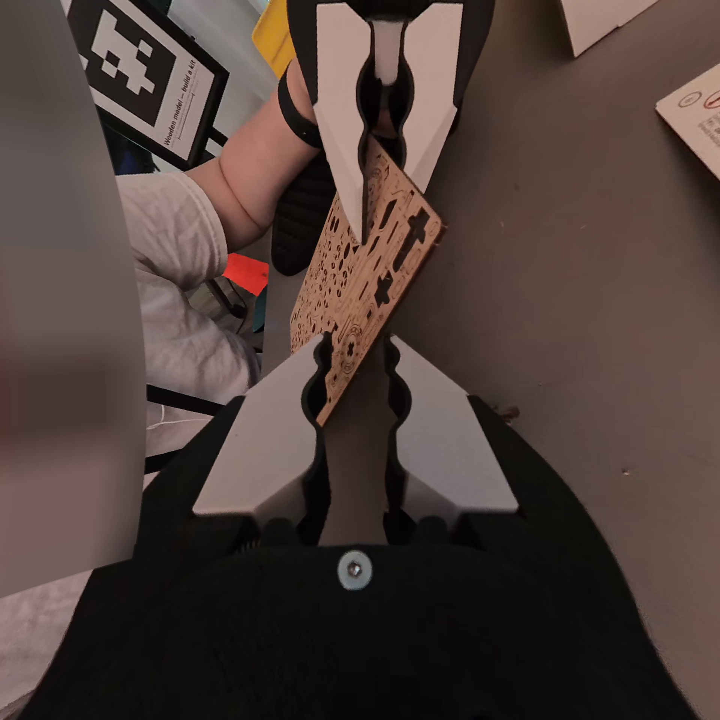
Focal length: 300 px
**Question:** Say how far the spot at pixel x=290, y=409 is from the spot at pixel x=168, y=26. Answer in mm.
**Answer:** 920 mm

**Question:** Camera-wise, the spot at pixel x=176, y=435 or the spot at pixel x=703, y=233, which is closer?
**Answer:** the spot at pixel x=703, y=233

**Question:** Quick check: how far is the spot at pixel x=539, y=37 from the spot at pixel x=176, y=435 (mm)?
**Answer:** 408 mm

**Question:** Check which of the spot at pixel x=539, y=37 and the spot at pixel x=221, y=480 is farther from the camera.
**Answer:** the spot at pixel x=539, y=37

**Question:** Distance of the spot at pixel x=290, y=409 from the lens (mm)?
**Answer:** 89 mm

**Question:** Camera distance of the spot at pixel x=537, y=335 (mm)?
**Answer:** 148 mm

